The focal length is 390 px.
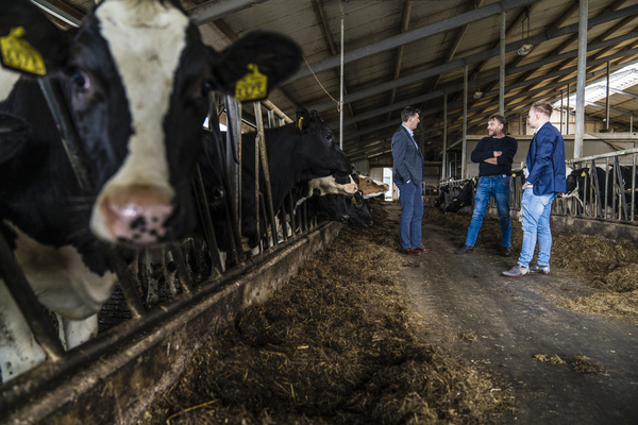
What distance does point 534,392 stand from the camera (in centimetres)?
171

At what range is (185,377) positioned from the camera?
1.51m

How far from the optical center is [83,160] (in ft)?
4.84

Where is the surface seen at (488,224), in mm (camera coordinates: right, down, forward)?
(3191, 230, 7250)

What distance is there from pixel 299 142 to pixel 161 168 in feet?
10.2

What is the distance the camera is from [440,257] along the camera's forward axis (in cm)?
504

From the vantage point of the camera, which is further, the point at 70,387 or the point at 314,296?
the point at 314,296

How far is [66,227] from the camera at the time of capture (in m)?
1.62

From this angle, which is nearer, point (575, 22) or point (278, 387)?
point (278, 387)

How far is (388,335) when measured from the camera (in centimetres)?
215

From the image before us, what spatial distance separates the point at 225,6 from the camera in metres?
5.15

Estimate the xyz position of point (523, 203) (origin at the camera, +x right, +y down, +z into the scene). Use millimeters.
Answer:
(2052, -91, 3863)

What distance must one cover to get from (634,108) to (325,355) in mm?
31536

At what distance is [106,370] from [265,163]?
2403mm

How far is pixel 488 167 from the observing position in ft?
15.9

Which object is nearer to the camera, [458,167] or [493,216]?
[493,216]

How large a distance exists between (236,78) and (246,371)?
1243mm

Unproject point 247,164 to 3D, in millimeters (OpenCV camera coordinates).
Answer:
(-660, -445, 3545)

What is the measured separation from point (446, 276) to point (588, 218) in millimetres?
3121

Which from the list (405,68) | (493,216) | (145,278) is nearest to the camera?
(145,278)

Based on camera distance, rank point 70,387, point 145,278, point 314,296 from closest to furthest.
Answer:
point 70,387 → point 314,296 → point 145,278

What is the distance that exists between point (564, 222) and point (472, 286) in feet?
11.4

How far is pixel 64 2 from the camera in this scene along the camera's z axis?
4.48 m
